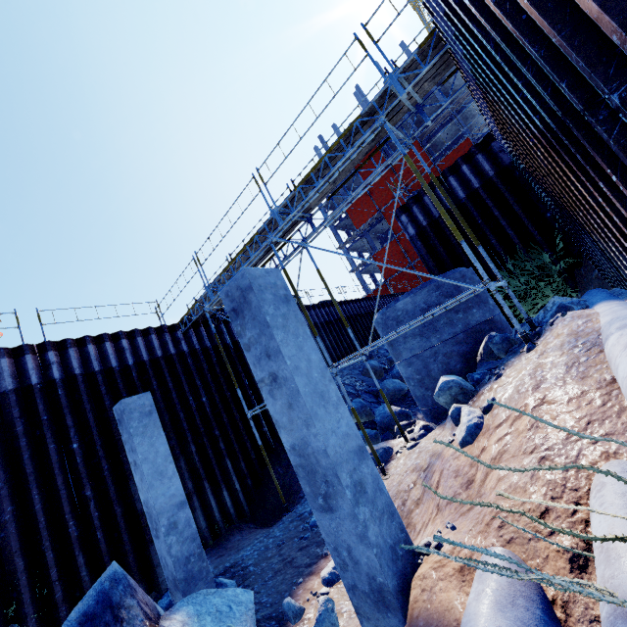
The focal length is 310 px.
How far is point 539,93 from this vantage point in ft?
9.29

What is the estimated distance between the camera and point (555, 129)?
2.88m

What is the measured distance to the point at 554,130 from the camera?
3182 millimetres

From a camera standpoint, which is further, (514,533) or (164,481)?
(164,481)

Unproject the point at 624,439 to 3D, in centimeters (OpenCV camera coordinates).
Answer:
(241, 97, 243)

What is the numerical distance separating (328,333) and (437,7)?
51.7 feet

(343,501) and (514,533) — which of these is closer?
(514,533)

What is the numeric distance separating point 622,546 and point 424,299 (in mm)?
7111

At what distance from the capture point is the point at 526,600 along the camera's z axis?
2104 mm

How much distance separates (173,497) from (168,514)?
0.31 m

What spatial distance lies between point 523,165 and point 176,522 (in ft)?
36.2

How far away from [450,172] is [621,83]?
34.8ft

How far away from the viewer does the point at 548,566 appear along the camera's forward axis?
225cm

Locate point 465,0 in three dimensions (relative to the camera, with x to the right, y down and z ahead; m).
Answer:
(1.34, -2.75, 2.76)

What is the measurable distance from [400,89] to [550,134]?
389 cm

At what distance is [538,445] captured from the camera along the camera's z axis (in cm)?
298

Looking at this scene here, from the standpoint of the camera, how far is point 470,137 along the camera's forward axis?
32.8 meters

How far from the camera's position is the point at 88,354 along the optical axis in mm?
10000

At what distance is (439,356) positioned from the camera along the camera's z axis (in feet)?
27.2

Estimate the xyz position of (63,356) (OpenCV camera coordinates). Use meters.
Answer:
(-7.67, 1.31, 9.61)

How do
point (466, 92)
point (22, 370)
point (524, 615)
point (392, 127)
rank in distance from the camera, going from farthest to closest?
point (466, 92)
point (22, 370)
point (392, 127)
point (524, 615)

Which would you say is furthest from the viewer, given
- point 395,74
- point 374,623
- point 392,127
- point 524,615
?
point 392,127

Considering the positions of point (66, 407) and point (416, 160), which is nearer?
point (66, 407)
